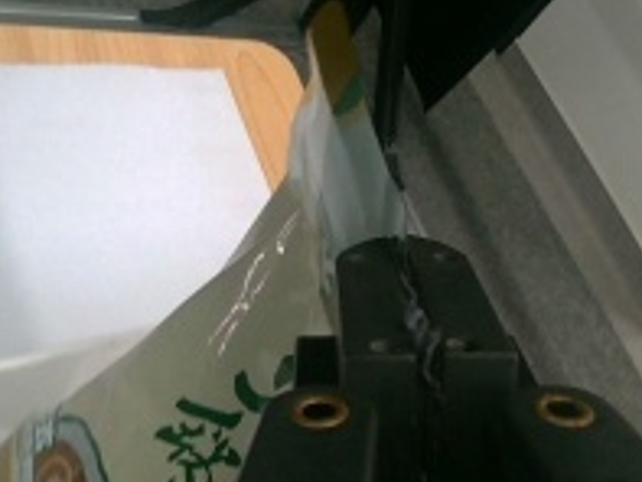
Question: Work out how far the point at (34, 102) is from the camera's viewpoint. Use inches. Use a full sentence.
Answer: The range from the camera to the point at (34, 102) is 13.7 inches.

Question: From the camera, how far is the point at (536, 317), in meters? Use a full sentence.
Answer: The point at (536, 317) appears at a camera distance of 1.448 meters.

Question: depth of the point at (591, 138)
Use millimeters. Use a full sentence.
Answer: The camera is separated from the point at (591, 138) by 1709 millimeters.

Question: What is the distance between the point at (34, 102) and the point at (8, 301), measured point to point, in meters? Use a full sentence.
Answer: The straight-line distance between the point at (34, 102) and the point at (8, 301) is 0.110 meters.

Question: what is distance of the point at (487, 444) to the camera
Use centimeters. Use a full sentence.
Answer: The range from the camera to the point at (487, 444) is 7.7 centimeters.

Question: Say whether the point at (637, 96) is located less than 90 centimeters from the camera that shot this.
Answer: nope

